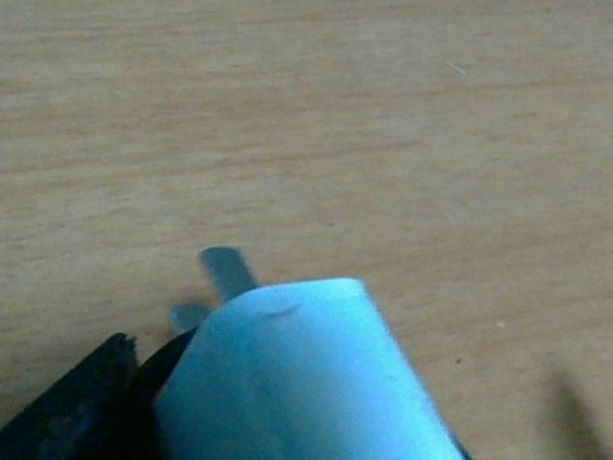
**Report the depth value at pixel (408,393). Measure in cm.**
About 8.3 cm

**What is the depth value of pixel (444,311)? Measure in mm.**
About 133 mm

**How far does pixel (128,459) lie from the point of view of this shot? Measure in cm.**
About 9.0 cm

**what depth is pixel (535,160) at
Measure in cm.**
About 16.8 cm

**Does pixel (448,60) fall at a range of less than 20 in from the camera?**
Yes

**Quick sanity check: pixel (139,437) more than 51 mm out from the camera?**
Yes

